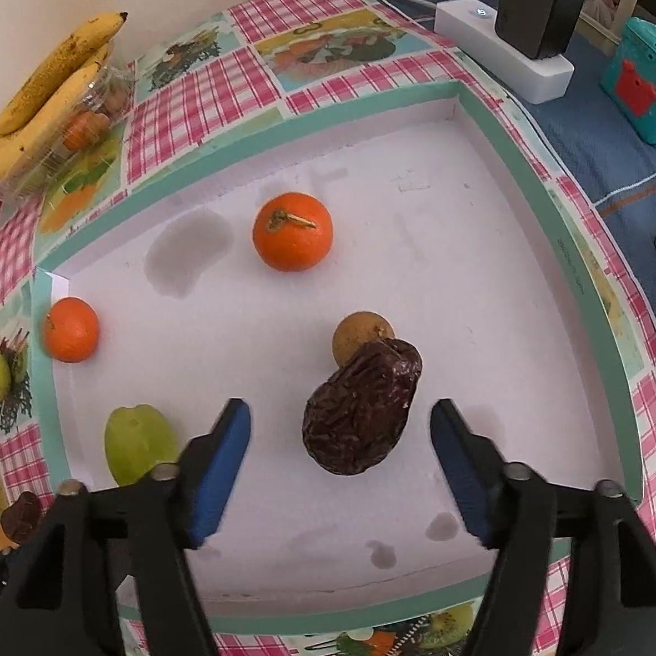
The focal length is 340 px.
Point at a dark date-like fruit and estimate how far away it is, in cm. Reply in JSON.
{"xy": [356, 415], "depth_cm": 10.8}
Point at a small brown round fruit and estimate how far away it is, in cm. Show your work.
Position in the image: (359, 328)
Edges: (332, 348), (384, 318)
Apparent span = √((384 - 332)² + (348 - 318)²) = 60 px
Physical span ≈ 2.4 cm
Distance = focal length × physical span / apparent span = 340 × 2.4 / 60 = 13.6 cm
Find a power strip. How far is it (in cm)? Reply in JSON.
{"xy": [550, 77], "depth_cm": 15.2}
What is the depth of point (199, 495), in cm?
6.6
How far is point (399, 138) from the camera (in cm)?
17.2
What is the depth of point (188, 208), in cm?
18.2
